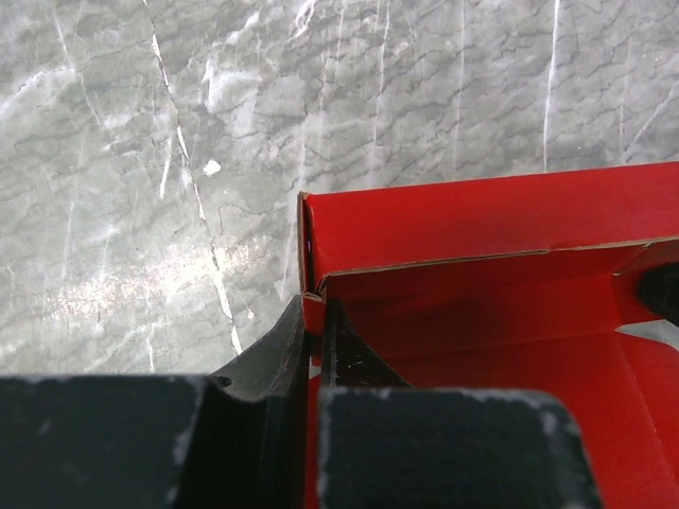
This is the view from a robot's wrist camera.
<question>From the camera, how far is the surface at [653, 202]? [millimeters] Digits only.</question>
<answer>96</answer>
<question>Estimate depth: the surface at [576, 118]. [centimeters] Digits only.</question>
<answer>17.9</answer>
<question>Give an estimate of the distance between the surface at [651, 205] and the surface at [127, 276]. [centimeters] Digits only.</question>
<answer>17.1</answer>
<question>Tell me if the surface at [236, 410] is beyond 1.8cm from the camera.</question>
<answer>yes</answer>
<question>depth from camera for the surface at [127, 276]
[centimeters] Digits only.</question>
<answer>16.3</answer>
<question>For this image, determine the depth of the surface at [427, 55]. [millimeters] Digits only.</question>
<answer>177</answer>
